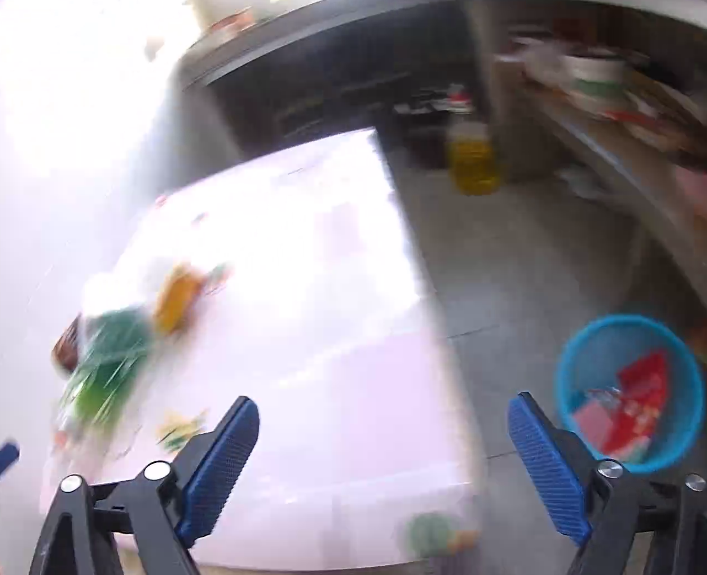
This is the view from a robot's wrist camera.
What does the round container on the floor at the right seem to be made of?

Blue plastic

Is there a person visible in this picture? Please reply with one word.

No

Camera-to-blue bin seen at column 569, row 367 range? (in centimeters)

42.6 centimetres, roughly.

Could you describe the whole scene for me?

A blurry view from between two gripper fingers with blue pads shows a pale, glossy tabletop with a few colourful items and packets along its left side. Beyond it is a grey floor with a bottle of yellow liquid and a blue tub holding red and pink items. Shelves with assorted things run along the right, and bright light washes out the upper left.

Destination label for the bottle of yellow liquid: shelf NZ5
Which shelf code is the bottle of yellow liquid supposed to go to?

Shelf NZ5

